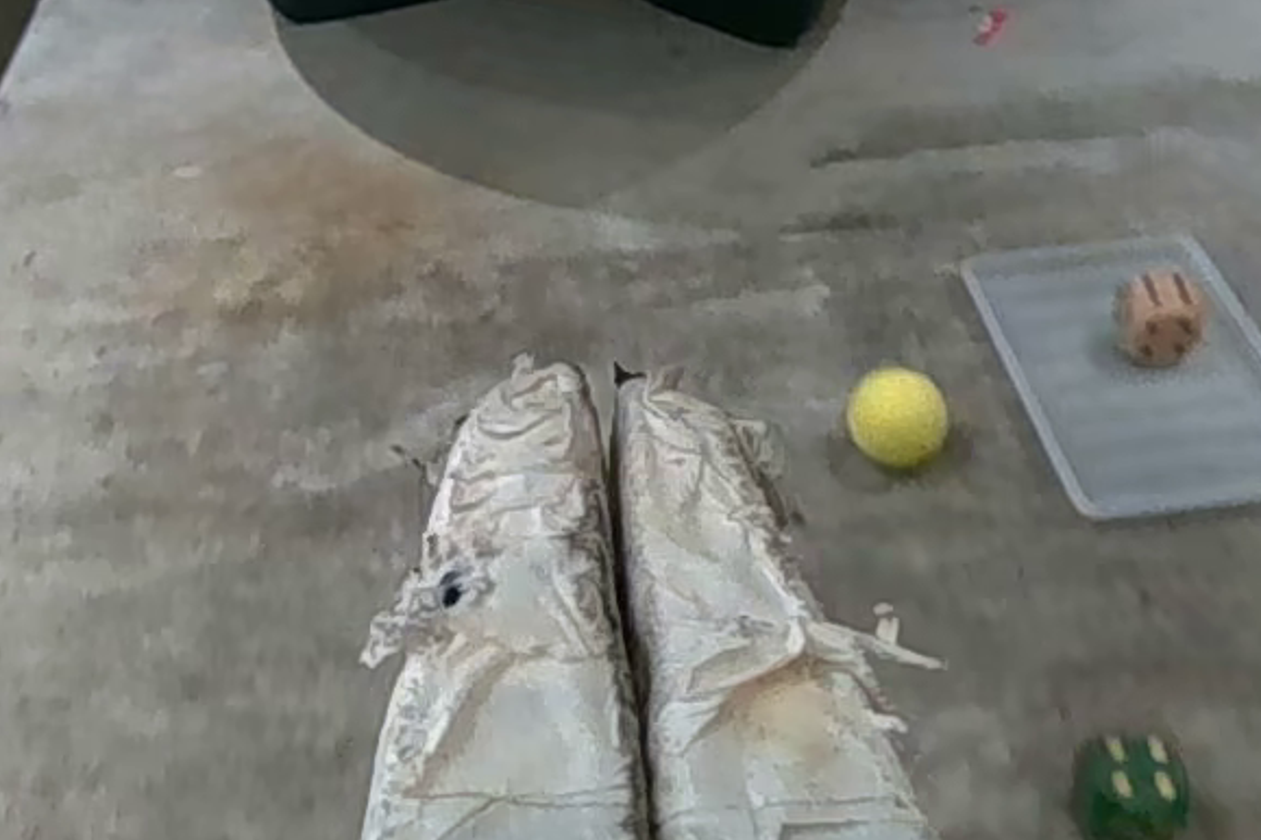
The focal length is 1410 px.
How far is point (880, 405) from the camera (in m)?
0.946
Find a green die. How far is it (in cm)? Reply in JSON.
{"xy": [1129, 764], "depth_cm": 74.7}
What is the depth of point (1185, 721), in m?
0.805
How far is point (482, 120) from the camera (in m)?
1.306
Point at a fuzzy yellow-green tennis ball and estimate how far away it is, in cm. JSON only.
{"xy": [896, 416], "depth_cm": 93.9}
